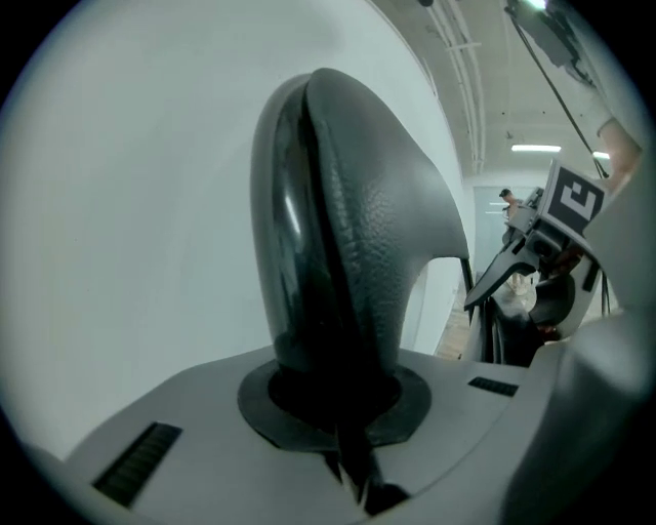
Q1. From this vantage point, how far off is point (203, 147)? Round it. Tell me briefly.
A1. Estimated at 9 cm.

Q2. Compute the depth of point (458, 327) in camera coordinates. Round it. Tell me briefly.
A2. Depth: 113 cm.

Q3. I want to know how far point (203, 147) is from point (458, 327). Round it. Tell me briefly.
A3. roughly 182 cm

